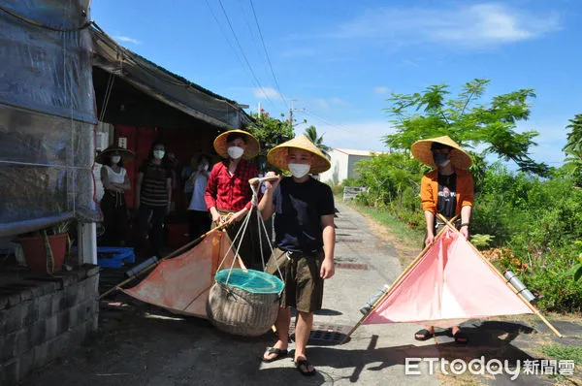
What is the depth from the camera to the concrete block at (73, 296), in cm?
381.8
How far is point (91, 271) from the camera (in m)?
4.12
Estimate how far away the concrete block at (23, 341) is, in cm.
323.2
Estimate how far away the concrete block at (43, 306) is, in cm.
346.7
